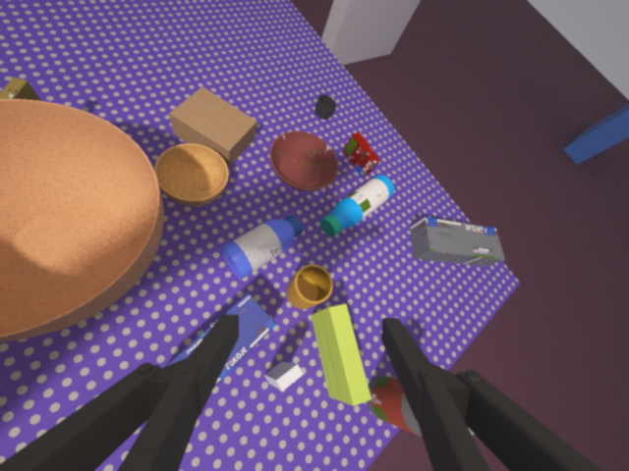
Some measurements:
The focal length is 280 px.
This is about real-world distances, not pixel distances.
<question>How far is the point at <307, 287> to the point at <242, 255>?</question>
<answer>10.0 cm</answer>
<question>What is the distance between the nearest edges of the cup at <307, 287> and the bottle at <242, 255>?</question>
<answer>3.3 cm</answer>
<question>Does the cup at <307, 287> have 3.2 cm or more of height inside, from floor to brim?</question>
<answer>Yes</answer>
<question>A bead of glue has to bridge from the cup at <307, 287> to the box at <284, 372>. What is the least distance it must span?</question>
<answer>6.5 cm</answer>
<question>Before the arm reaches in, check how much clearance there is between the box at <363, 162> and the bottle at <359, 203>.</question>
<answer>1.4 cm</answer>
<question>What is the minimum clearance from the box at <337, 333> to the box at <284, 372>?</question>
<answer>4.4 cm</answer>
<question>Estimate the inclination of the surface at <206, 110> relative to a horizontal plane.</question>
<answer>0 degrees</answer>
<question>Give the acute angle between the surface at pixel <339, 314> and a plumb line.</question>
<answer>90 degrees</answer>
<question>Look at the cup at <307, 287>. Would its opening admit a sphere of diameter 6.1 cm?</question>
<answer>No</answer>
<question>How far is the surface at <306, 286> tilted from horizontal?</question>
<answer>0 degrees</answer>
